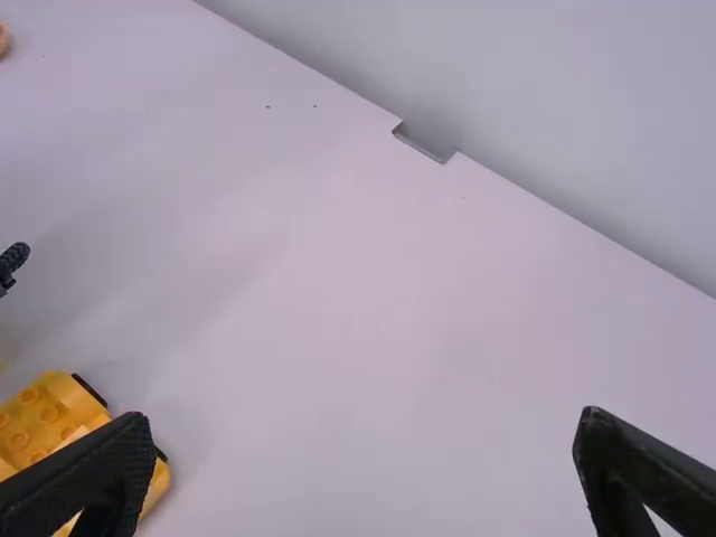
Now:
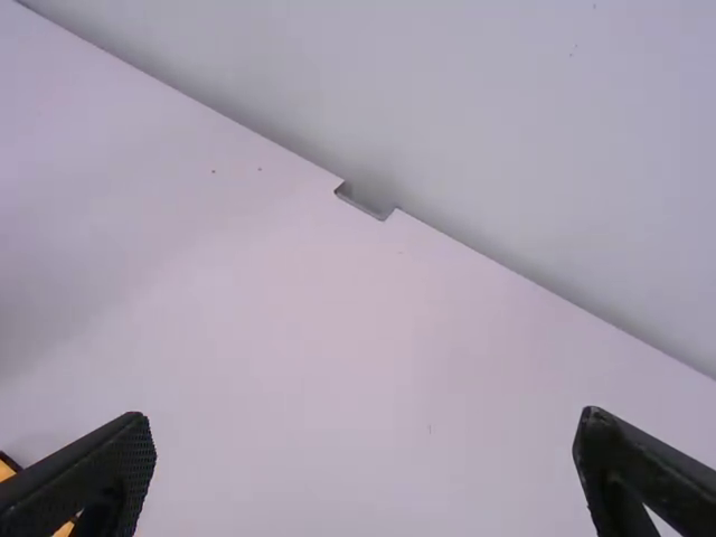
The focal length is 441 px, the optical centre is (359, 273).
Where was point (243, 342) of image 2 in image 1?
[304, 282]
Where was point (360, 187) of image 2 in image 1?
[419, 127]
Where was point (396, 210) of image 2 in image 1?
[457, 153]
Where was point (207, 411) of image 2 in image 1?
[270, 347]
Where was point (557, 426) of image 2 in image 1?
[625, 382]
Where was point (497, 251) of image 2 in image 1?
[564, 199]
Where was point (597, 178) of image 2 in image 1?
[693, 117]
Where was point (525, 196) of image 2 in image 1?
[603, 138]
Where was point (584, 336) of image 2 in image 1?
[656, 291]
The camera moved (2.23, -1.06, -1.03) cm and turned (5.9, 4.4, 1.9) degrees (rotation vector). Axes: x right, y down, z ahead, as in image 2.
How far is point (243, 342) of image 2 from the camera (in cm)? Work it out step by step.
In image 1: (304, 282)
Lens distortion: small
Without the rotation = (304, 282) rotated by (-5.9, -4.4, -1.9) degrees = (270, 331)
Parallax in x = 270 - 243 = 27 px
Pixels from centre = 270 - 359 = -89 px
Depth = (focal length * move right - pixels from centre * move ahead) / parallax = (441 * 2.23 - (-89) * (-1.03)) / 27 = (983.43 - 91.67) / 27 = 891.76 / 27 = 33.0 cm
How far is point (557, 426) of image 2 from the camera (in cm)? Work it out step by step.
In image 1: (625, 382)
Lens distortion: small
Without the rotation = (625, 382) rotated by (-5.9, -4.4, -1.9) degrees = (592, 417)
Parallax in x = 592 - 557 = 35 px
Pixels from centre = 592 - 359 = 233 px
Depth = (focal length * move right - pixels from centre * move ahead) / parallax = (441 * 2.23 - 233 * (-1.03)) / 35 = (983.43 - (-239.99)) / 35 = 1223.42 / 35 = 35.0 cm
